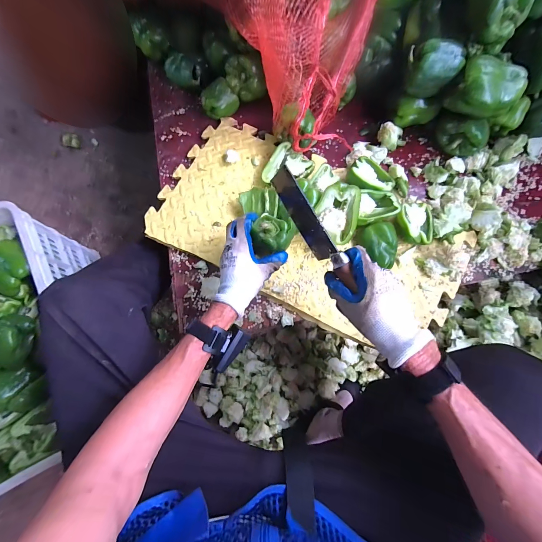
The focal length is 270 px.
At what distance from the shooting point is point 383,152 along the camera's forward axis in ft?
1.864

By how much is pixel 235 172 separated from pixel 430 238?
400mm

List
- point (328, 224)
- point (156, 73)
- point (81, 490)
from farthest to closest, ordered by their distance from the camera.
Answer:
point (156, 73) → point (328, 224) → point (81, 490)

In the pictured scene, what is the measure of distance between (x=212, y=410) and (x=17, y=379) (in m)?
0.402

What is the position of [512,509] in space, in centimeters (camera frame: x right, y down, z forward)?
(20.7, 20.4, 23.4)

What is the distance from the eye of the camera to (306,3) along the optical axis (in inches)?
16.26

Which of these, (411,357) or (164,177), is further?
(164,177)

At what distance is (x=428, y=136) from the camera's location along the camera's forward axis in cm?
57.9

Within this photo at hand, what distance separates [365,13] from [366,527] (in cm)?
80.2

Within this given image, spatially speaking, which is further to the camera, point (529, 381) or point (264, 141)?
point (264, 141)

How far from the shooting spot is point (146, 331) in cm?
45.2

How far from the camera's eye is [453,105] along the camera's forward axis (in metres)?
0.503

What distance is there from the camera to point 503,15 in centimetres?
42.3

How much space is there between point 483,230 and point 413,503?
17.69 inches

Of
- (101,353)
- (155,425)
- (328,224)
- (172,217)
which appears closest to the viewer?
(155,425)

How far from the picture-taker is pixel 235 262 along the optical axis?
402 mm

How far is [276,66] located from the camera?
0.449 m

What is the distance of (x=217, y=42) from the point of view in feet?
1.883

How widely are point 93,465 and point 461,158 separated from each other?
29.89 inches

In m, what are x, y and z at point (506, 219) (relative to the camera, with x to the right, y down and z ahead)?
(0.435, -0.096, 0.505)

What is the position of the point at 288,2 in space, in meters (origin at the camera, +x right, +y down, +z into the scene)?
(0.026, -0.394, 0.401)

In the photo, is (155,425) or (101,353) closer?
(155,425)

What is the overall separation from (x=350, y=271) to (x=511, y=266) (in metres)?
0.400
